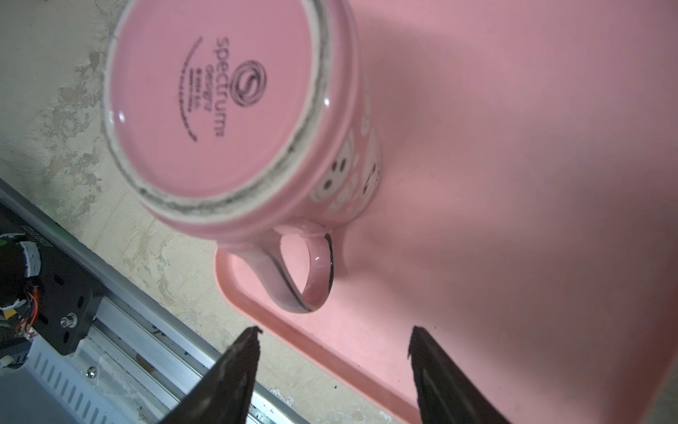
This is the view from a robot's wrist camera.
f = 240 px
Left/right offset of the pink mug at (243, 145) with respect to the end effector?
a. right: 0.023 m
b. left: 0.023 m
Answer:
b
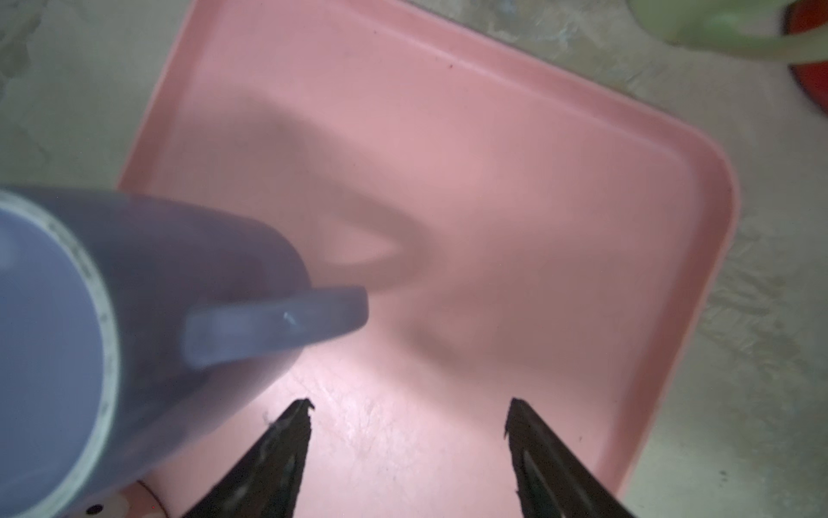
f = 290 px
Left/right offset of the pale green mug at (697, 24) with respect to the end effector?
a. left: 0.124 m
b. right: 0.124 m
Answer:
b
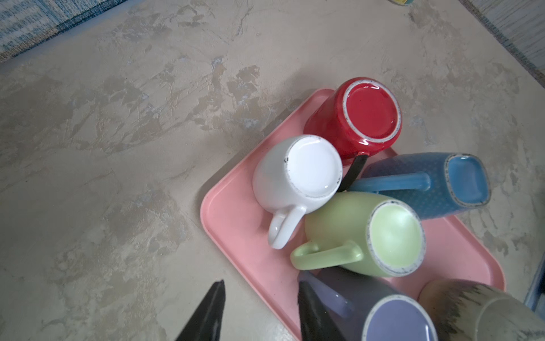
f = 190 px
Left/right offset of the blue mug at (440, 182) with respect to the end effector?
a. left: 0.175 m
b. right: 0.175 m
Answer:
b
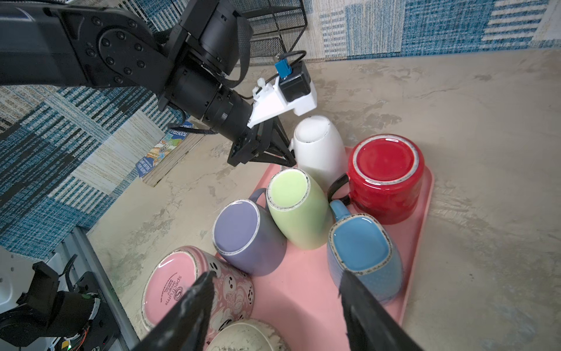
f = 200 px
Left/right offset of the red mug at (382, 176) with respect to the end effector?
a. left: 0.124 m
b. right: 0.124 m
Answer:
b
